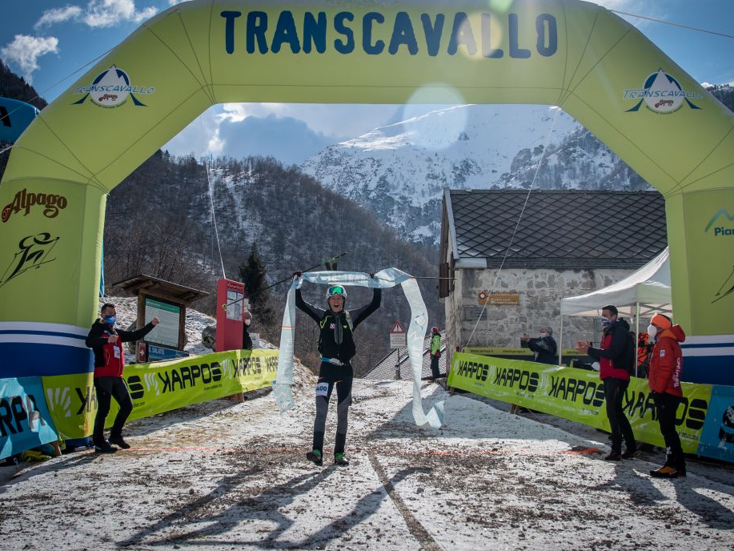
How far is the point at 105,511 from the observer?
14.6 ft

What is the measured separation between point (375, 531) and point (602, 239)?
55.0ft

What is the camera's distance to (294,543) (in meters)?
3.76

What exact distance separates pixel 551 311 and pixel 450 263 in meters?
3.88

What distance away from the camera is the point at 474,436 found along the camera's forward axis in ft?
28.5

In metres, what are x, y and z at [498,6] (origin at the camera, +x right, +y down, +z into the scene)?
(1.71, -3.50, 7.74)

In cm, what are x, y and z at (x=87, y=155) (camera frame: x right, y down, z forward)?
(-344, -147, 740)

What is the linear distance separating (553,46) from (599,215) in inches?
542

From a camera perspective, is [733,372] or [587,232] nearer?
[733,372]

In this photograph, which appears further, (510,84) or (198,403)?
(198,403)

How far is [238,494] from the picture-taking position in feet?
16.4

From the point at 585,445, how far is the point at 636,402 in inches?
35.9

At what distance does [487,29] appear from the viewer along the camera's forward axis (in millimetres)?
7663

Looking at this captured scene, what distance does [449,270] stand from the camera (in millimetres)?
20344

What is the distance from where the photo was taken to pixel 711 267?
746cm

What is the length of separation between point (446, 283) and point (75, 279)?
15763 mm

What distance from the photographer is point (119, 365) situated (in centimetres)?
718

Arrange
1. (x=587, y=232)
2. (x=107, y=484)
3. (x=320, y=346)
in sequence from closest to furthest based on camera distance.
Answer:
(x=107, y=484) < (x=320, y=346) < (x=587, y=232)

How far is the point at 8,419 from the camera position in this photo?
6.17 meters

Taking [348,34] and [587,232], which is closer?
[348,34]

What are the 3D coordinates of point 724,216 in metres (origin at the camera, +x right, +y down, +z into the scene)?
(4.52, -0.74, 7.46)

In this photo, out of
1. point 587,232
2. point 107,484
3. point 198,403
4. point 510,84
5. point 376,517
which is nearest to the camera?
point 376,517

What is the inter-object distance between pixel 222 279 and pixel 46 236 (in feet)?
21.1
